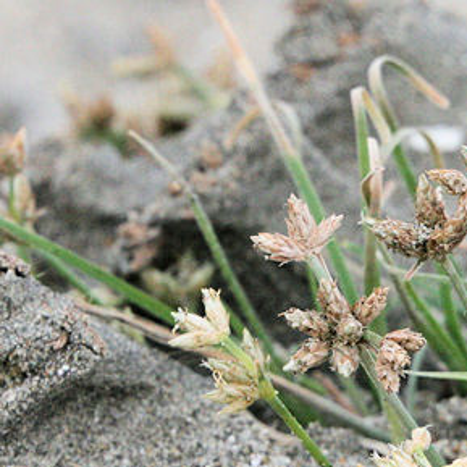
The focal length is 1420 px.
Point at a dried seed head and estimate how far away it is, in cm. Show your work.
Pixel: (298, 235)
Endpoints: (259, 249), (341, 217)
Size in the image = sqrt((341 - 259)^2 + (249 - 217)^2) = 88 px
Physical size ≈ 1.2 cm
Distance from the camera = focal length * physical size / size in the image = 1420 * 1.2 / 88 = 19.4 cm
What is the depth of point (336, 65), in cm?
33.9
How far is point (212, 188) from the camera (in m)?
0.289
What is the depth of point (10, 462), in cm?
22.6
